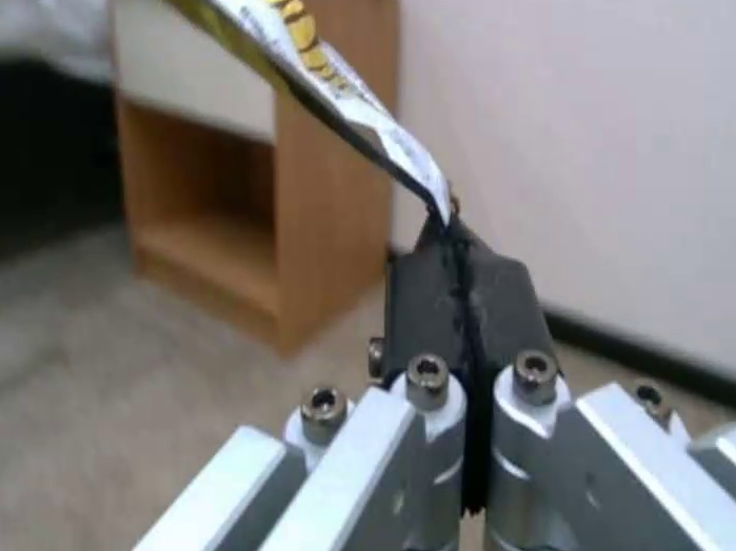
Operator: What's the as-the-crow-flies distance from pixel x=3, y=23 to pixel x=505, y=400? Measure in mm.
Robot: 1243 millimeters
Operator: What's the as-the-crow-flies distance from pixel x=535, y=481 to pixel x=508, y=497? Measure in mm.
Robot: 7 millimeters
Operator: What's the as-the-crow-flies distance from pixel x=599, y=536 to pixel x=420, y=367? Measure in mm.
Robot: 35 millimeters
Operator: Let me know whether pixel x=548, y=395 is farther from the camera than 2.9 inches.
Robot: yes
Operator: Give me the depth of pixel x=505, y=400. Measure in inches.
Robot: 3.6 inches
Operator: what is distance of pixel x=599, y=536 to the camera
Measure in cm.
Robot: 7.5 centimeters
